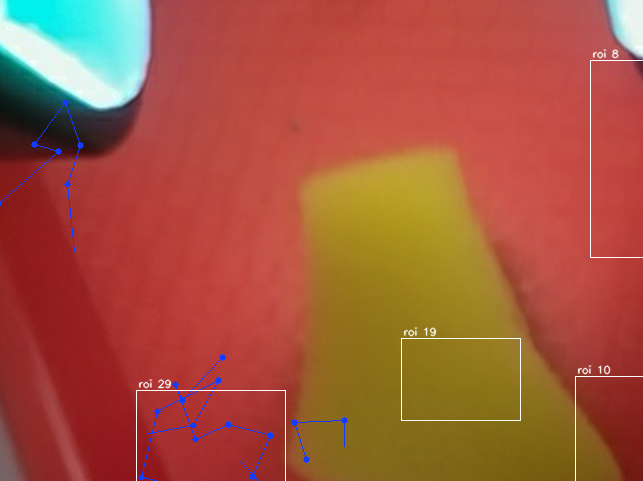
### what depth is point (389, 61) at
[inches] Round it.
Roughly 6 inches.

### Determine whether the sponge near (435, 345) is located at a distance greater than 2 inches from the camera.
Yes.

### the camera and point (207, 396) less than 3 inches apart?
No.

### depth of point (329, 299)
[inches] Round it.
Roughly 5 inches.

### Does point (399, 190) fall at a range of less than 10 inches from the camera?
Yes.

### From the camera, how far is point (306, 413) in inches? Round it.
Roughly 5 inches.

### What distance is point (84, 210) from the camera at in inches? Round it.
Roughly 6 inches.

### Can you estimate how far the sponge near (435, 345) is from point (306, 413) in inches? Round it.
Roughly 1 inch.

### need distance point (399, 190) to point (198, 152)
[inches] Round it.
Roughly 2 inches.

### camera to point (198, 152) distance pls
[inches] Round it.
Roughly 6 inches.

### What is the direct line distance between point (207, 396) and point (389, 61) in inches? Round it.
Roughly 3 inches.

